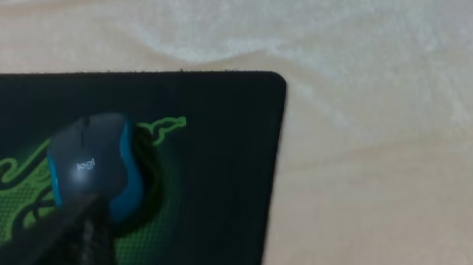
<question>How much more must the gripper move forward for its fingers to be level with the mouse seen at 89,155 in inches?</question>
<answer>10.1</answer>
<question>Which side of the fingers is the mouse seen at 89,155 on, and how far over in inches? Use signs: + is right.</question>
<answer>-6.2</answer>
